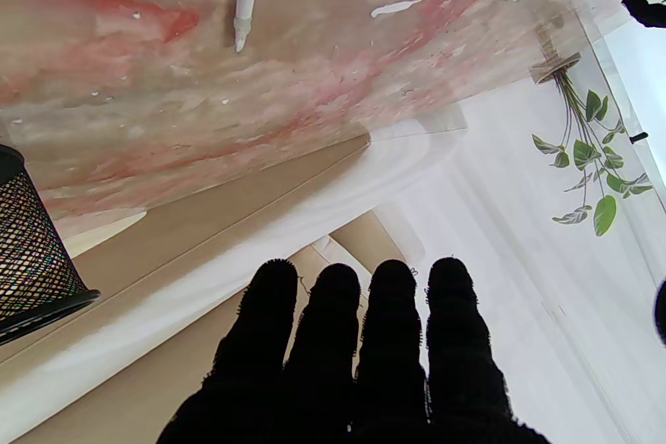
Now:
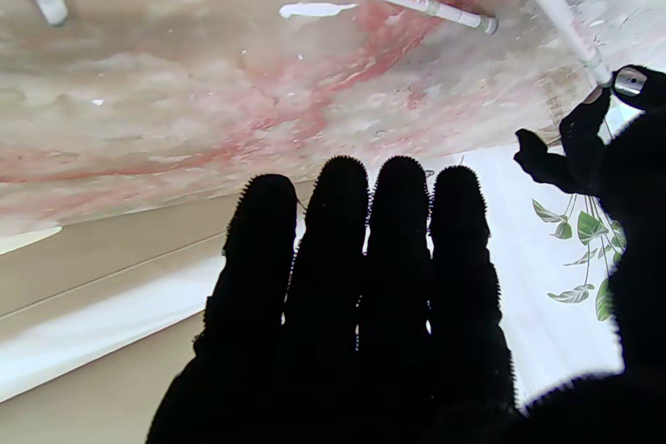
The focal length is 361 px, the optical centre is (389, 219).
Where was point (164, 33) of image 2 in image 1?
[291, 43]
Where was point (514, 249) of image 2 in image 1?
[520, 180]
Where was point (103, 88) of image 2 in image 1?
[233, 90]
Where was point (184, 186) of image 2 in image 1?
[247, 161]
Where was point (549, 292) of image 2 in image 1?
[553, 216]
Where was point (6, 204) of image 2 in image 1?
[121, 196]
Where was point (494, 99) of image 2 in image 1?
[504, 49]
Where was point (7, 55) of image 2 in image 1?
[188, 77]
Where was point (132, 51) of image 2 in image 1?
[264, 60]
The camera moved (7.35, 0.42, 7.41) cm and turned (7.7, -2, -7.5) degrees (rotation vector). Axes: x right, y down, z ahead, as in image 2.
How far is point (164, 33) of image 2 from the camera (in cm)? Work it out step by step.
Same point in image 1: (291, 43)
Lens distortion: small
Without the rotation = (291, 43) rotated by (-7.7, 2, 7.5) degrees = (329, 91)
Disparity in x = 329 − 164 = 165 px
Pixels from centre = 329 − 389 = -60 px
Depth = (focal length × move right − pixels from centre × move ahead) / disparity = (361 × 7.35 − (-60) × 7.41) / 165 = (2653.35 − (-444.6)) / 165 = 3097.95 / 165 = 18.8 cm
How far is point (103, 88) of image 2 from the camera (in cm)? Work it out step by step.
Same point in image 1: (233, 90)
Lens distortion: small
Without the rotation = (233, 90) rotated by (-7.7, 2, 7.5) degrees = (268, 127)
Disparity in x = 268 − 103 = 165 px
Pixels from centre = 268 − 389 = -121 px
Depth = (focal length × move right − pixels from centre × move ahead) / disparity = (361 × 7.35 − (-121) × 7.41) / 165 = (2653.35 − (-896.61)) / 165 = 3549.96 / 165 = 21.5 cm
